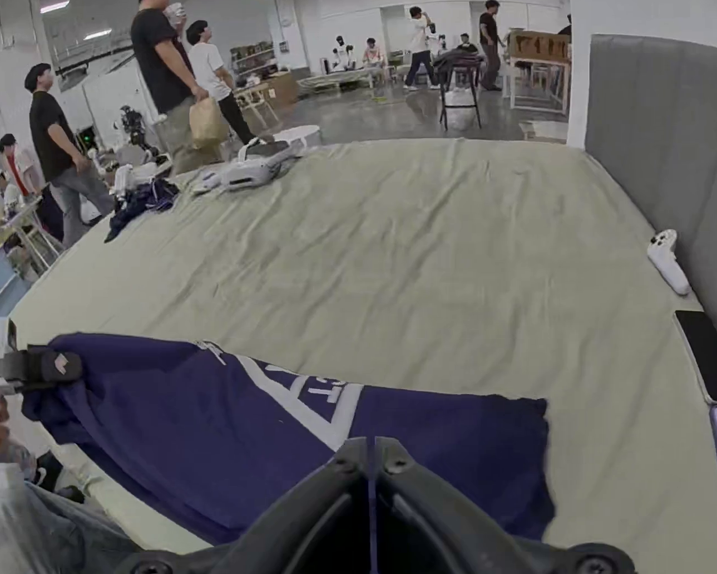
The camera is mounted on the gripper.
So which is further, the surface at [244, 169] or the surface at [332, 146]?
The surface at [332, 146].
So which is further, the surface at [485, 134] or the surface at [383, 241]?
The surface at [485, 134].
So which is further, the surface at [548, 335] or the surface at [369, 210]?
The surface at [369, 210].
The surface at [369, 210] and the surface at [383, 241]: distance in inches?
4.8 in.
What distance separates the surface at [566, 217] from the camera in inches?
19.6 in.
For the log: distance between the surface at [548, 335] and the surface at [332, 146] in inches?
37.5 in.
